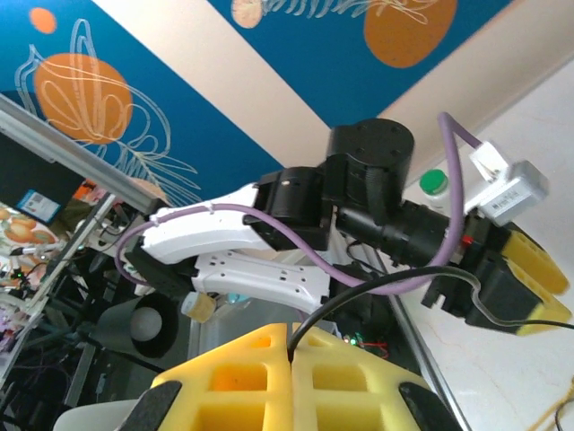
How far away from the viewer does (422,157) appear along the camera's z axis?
2.515ft

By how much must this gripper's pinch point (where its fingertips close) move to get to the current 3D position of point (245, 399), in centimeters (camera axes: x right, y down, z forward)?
(-0.8, -0.3, -3.5)

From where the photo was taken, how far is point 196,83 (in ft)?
2.045

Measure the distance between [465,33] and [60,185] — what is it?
867 mm

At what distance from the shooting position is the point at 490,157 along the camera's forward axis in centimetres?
28.2

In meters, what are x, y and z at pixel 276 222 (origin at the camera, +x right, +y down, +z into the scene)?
(-0.008, 0.006, 0.336)

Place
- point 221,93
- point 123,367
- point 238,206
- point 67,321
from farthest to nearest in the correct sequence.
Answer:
point 67,321 > point 123,367 > point 221,93 > point 238,206

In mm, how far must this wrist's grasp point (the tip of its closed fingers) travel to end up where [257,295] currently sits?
432

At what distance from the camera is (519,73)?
0.678 meters

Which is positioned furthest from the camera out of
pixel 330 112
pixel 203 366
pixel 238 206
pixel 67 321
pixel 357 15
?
pixel 67 321

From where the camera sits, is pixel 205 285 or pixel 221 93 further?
pixel 221 93

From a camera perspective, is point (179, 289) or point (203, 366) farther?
point (179, 289)

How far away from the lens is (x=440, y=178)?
0.528 m

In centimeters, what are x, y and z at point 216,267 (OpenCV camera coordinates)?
(-9.7, 7.3, 49.9)

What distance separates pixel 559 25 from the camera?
0.634 m

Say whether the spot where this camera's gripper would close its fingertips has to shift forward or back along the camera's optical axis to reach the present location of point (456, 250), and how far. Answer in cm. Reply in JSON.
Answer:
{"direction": "forward", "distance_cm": 18.8}

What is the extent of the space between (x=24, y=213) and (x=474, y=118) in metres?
0.972

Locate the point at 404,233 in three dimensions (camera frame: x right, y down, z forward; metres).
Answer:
(0.106, 0.016, 0.311)

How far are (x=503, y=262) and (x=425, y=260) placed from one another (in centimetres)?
5.9

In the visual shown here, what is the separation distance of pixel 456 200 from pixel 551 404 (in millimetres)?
299

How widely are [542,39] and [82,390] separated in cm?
356.1

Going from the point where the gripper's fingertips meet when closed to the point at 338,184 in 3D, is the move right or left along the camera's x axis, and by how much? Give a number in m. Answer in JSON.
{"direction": "right", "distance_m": 0.044}

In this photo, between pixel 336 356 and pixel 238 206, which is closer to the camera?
pixel 336 356

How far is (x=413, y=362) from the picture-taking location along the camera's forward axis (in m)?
0.512

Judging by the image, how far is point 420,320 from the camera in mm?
544

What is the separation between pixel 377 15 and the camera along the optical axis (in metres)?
0.587

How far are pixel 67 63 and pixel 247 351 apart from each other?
677mm
